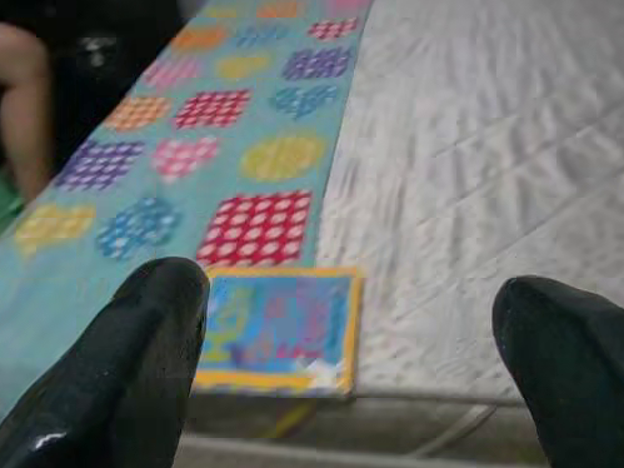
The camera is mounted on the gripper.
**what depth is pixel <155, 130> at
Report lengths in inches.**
36.4 inches

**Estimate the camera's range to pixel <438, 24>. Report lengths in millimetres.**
1107 millimetres

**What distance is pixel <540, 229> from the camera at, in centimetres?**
57.8 centimetres

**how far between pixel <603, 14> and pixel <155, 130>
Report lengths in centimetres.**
90.3 centimetres

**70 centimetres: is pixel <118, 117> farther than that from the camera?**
Yep

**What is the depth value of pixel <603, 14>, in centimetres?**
102.2 centimetres

